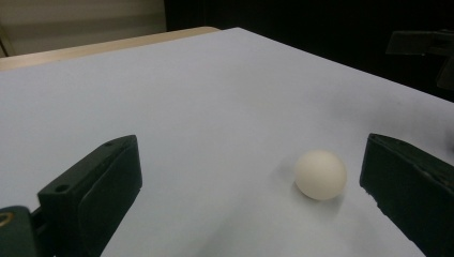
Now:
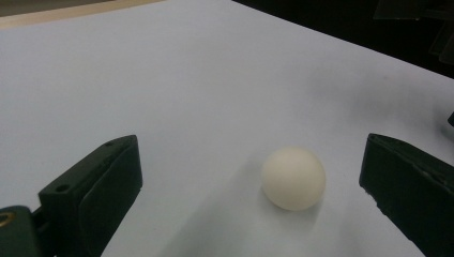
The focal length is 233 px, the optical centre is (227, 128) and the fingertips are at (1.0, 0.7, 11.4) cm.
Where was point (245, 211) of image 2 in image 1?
[281, 200]
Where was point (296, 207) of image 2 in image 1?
[323, 196]
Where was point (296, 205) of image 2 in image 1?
[323, 195]
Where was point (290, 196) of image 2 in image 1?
[319, 187]
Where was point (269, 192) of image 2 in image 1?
[300, 185]
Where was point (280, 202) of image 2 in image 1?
[309, 193]
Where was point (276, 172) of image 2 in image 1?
[307, 169]
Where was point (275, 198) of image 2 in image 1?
[306, 190]
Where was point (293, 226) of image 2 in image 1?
[321, 213]
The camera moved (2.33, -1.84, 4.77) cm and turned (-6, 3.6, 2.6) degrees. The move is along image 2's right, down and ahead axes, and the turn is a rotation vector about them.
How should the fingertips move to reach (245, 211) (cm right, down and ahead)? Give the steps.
Same point in image 1: (281, 200)
Lens distortion: small
Corrected for the turn = (281, 200) rotated by (6, -3.6, -2.6) degrees = (267, 171)
Shift in y = 171 - 211 = -40 px
Pixels from centre = 171 - 128 = 43 px
Depth = (focal length · move down - pixels from centre · move ahead) / shift = (233 · (-1.84) - 43 · 4.77) / (-40) = (-428.72 - 205.11) / (-40) = -633.83 / (-40) = 15.8 cm
Right of the camera = (x - centre x) · depth / focal length = (245 - 227) · 15.8 / 233 = 1.2 cm
Down from the camera = (y - centre y) · depth / focal length = (211 - 128) · 15.8 / 233 = 5.6 cm
From the fingertips = (right, down, depth) - fingertips = (1.2, 5.6, 15.8) - (1.0, 0.7, 11.4) = (0.2, 4.9, 4.4) cm
Between the fingers? no
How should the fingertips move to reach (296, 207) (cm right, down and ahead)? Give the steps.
Same point in image 1: (323, 196)
Lens distortion: small
Corrected for the turn = (323, 196) rotated by (6, -3.6, -2.6) degrees = (307, 165)
Shift in y = 165 - 207 = -42 px
Pixels from centre = 165 - 128 = 37 px
Depth = (focal length · move down - pixels from centre · move ahead) / shift = (233 · (-1.84) - 37 · 4.77) / (-42) = (-428.72 - 176.49) / (-42) = -605.21 / (-42) = 14.4 cm
Right of the camera = (x - centre x) · depth / focal length = (296 - 227) · 14.4 / 233 = 4.3 cm
Down from the camera = (y - centre y) · depth / focal length = (207 - 128) · 14.4 / 233 = 4.9 cm
From the fingertips = (right, down, depth) - fingertips = (4.3, 4.9, 14.4) - (1.0, 0.7, 11.4) = (3.3, 4.2, 3.0) cm
Between the fingers? no
